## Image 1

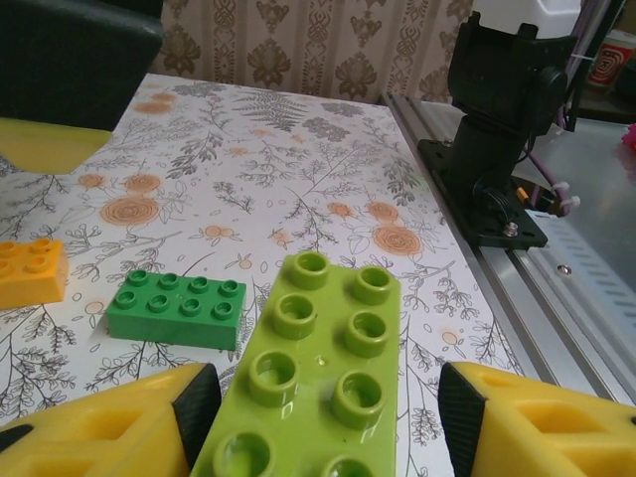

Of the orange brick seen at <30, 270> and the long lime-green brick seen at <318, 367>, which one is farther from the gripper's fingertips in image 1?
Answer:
The orange brick
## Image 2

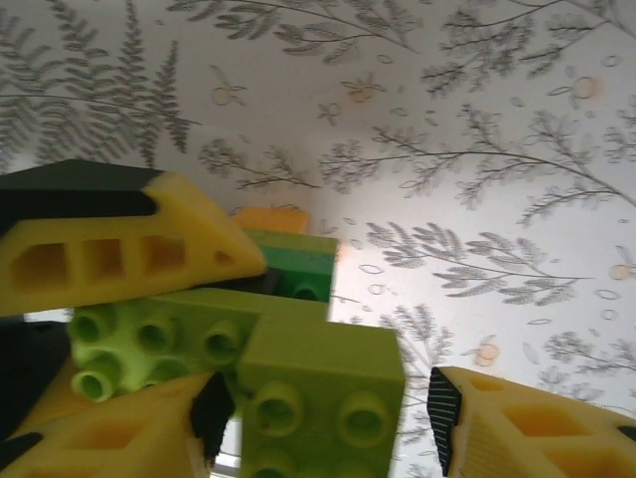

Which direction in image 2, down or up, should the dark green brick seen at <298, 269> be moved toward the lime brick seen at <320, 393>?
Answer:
Down
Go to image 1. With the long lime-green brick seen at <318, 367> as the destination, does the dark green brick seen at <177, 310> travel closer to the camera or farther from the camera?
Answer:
Closer
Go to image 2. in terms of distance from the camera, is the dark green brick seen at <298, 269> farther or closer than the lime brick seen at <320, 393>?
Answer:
Farther
